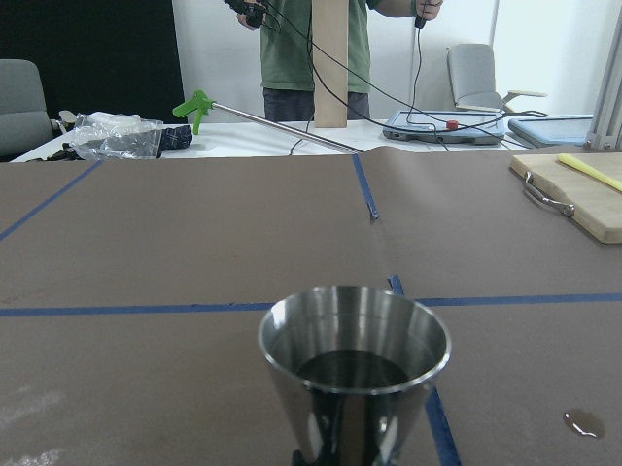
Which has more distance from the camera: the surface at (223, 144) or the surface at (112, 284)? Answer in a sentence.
My answer is the surface at (223, 144).
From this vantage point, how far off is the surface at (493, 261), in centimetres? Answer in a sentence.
I'd say 41.3 cm.
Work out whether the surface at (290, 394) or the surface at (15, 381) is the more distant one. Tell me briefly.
Probably the surface at (15, 381).
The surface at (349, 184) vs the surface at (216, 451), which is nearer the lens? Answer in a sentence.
Pretty sure it's the surface at (216, 451).
